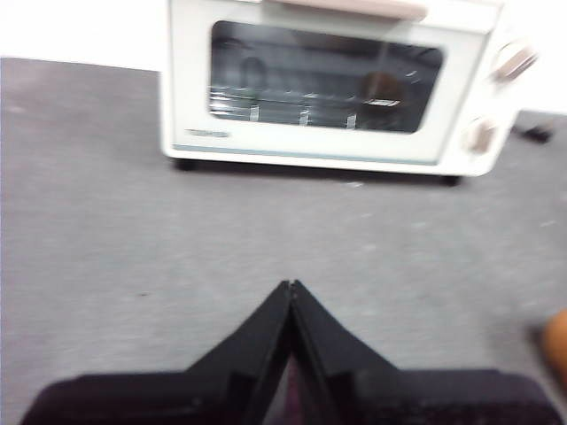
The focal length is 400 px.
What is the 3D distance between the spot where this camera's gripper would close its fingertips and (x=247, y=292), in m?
0.189

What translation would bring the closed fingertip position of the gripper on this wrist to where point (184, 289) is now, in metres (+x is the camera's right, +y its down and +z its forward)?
(-0.080, 0.028, 0.177)

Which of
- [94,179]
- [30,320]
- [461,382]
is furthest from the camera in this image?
[94,179]

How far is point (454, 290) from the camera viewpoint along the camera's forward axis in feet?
1.118

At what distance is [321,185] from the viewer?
1.492 feet

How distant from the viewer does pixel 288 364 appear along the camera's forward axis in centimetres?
12.2

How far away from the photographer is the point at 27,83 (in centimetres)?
57.8

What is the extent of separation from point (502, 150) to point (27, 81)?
2.360 ft

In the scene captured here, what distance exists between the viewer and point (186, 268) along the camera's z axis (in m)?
0.318

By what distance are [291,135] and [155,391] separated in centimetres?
37.6

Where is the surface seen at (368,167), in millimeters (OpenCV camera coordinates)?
(86, -50, 445)

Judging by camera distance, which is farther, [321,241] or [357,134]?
[357,134]

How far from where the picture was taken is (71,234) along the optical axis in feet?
1.087

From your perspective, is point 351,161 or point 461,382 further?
point 351,161

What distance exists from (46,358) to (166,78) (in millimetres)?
243

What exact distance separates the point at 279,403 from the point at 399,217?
9.81 inches

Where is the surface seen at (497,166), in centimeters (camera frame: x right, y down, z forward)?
(29.1, -6.5, 56.9)

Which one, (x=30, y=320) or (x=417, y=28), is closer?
(x=30, y=320)

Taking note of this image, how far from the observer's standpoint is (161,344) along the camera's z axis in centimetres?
25.9

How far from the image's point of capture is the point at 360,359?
8.2 cm

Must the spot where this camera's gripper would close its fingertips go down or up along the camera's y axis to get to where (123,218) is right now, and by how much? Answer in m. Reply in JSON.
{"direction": "up", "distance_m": 0.025}

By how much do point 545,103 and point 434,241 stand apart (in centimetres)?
64.0

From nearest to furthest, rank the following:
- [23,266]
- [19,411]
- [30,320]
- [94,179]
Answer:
[19,411] → [30,320] → [23,266] → [94,179]

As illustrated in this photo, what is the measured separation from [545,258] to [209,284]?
12.85 inches

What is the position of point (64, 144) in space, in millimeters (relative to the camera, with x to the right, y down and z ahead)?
(-252, -76, 450)

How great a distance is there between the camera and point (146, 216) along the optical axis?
1.195 feet

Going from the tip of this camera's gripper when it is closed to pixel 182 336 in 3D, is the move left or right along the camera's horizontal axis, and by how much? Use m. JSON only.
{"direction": "left", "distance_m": 0.072}
